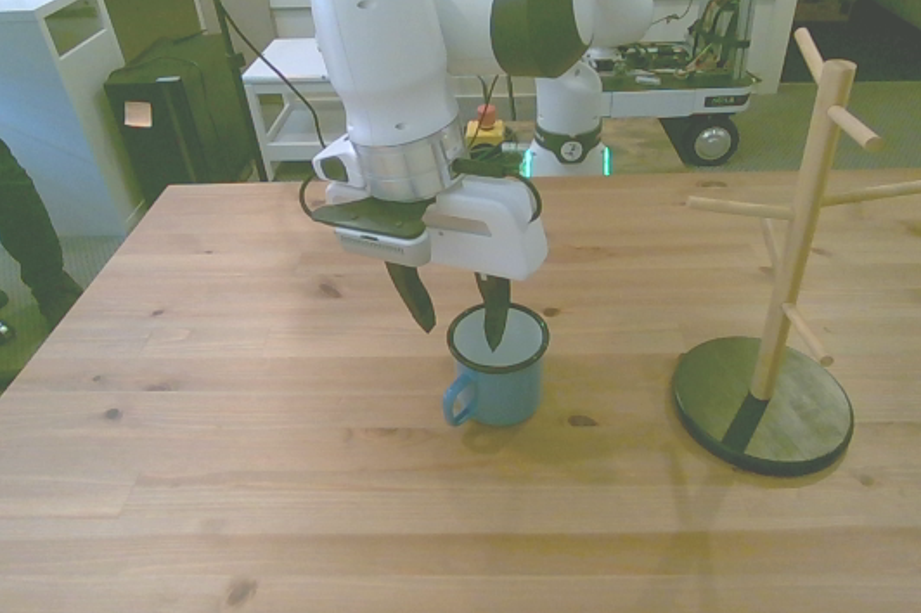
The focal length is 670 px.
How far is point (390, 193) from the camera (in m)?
0.51
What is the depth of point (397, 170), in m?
0.49
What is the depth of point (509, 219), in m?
0.50
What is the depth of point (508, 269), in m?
0.53
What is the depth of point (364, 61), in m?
0.45
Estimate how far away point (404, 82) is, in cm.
45.9
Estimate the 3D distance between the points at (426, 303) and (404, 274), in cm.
5.3
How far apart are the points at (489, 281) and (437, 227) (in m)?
0.06
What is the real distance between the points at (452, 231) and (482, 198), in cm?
5.1
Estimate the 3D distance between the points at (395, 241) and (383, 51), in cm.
19.0
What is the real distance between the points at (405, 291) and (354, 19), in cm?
27.9
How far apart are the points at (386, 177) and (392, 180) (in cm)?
0.5
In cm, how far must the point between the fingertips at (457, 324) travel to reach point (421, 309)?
4.1
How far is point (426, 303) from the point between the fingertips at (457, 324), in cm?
4.1
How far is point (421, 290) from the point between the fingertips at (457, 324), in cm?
4.9
